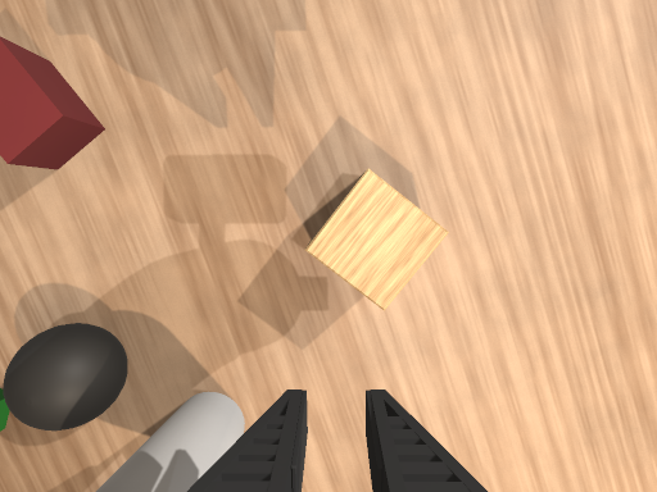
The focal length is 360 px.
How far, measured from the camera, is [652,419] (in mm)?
257

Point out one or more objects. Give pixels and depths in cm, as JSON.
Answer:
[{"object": "block", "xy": [376, 240], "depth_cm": 19.1}, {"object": "ball", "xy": [66, 377], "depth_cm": 20.1}, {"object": "cup", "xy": [181, 447], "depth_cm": 19.3}]

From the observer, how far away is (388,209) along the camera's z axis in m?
0.189

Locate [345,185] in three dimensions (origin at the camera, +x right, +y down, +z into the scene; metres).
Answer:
(0.011, -0.040, 0.241)

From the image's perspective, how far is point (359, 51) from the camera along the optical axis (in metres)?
0.231

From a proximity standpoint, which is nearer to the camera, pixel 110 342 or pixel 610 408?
pixel 110 342

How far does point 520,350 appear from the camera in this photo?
0.253 m

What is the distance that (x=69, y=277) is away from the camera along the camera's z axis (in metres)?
0.252

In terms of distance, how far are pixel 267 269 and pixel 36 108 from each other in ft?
0.520

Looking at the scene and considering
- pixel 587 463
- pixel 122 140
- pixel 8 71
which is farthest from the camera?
pixel 587 463

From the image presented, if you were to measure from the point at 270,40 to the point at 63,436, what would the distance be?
0.314 metres

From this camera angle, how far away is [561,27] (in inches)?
8.96

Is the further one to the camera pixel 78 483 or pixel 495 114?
pixel 78 483

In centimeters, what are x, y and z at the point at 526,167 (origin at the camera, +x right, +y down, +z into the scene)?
(12.9, -5.1, 23.8)

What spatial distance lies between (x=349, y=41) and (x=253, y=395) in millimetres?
247

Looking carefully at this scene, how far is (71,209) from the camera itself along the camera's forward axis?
246 mm

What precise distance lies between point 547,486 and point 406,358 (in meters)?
0.142

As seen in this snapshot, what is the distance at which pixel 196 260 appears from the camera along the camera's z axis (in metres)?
0.249
